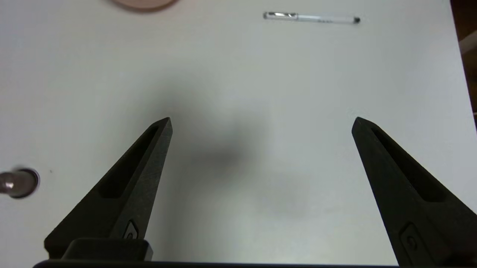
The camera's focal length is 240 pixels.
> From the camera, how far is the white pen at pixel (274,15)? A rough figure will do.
368 mm
